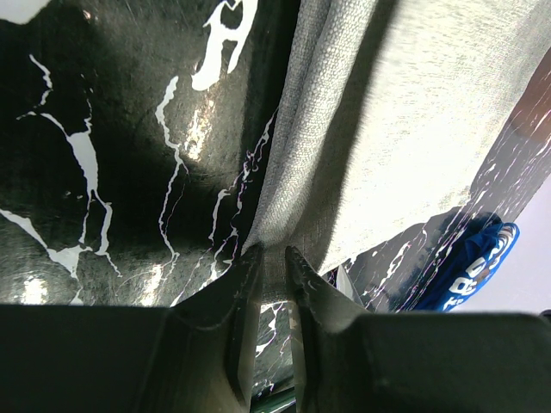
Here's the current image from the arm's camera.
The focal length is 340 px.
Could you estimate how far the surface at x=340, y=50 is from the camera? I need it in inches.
4.1 inches.
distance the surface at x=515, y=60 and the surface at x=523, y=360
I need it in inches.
10.0 inches.
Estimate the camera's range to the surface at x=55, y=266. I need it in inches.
3.7 inches.
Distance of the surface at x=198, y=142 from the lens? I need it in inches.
4.1 inches.
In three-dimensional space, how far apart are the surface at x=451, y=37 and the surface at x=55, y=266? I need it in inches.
7.2 inches.
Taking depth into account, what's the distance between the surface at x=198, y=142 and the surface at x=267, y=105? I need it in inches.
1.1 inches.
